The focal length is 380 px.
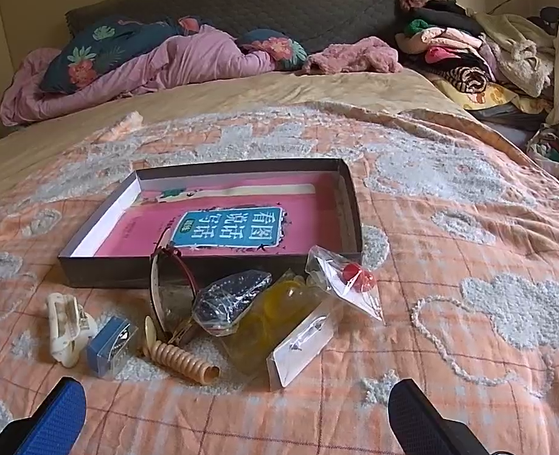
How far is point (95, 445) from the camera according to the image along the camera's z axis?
21.0 cm

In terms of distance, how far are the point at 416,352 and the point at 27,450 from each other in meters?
0.261

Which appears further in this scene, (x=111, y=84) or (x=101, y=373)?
(x=111, y=84)

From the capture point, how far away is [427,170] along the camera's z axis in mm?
558

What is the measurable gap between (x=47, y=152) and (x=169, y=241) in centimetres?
76.2

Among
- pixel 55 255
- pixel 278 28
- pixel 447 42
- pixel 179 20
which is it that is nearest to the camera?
pixel 55 255

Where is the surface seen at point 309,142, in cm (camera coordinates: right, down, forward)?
(5.8, -16.2, 69.9)

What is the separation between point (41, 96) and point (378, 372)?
5.972 feet

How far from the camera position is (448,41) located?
144.0 centimetres

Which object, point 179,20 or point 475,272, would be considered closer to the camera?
point 475,272

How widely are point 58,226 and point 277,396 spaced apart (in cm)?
41.9

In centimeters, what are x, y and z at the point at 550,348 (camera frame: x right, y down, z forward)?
(24.5, 9.4, 25.4)

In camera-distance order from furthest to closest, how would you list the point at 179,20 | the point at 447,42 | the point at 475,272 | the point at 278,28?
1. the point at 278,28
2. the point at 179,20
3. the point at 447,42
4. the point at 475,272

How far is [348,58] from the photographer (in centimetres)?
150.8

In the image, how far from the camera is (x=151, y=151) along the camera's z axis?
2.318 ft

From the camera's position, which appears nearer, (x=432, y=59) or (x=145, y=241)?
(x=145, y=241)

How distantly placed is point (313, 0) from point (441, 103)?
4.299 ft

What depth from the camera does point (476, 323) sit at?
0.915 ft

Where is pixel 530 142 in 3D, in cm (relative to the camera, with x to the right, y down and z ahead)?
(111.4, -41.3, 135.9)

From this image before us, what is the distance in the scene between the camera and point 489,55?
4.654 ft

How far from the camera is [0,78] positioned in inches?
84.60

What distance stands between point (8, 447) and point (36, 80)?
75.18 inches

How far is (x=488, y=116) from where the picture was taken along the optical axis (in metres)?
1.462
